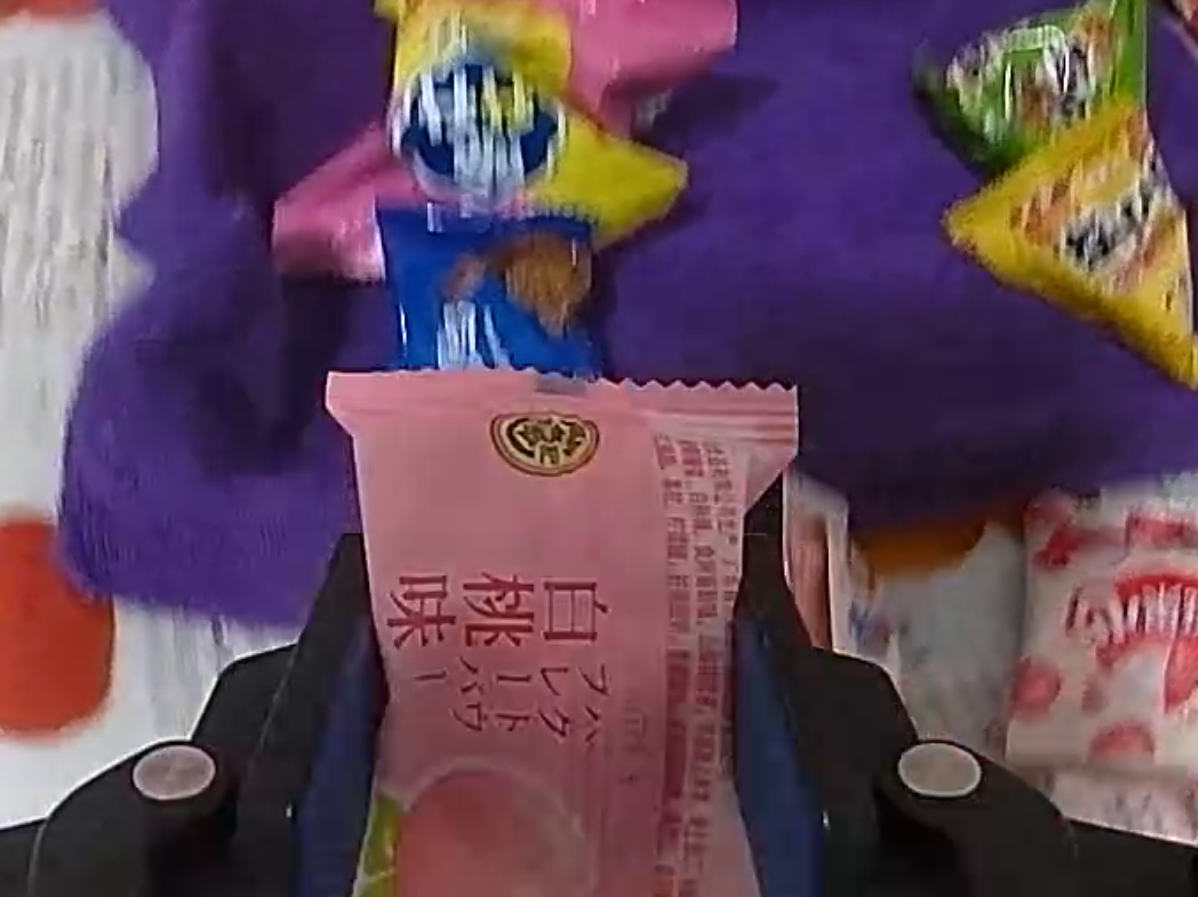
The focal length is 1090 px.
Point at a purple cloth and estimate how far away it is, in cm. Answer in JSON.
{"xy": [799, 255], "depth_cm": 29.9}
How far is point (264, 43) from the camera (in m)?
0.303
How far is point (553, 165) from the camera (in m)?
0.255
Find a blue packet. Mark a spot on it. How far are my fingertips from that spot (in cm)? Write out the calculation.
Where the fingertips would meet: pixel (547, 573), depth: about 13.1 cm
Blue packet: pixel (485, 286), depth: about 24.7 cm
Ahead = object depth - fingertip depth = 24.7 - 13.1 = 11.6 cm
Right of the fingertips: about -1.4 cm
Down from the fingertips: about -3.6 cm
Distance = sqrt(ahead^2 + right^2 + down^2) = sqrt(11.6^2 + (-1.4)^2 + (-3.6)^2) = 12.2 cm
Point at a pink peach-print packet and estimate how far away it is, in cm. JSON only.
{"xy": [553, 534], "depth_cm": 10.7}
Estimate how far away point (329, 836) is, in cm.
8.0
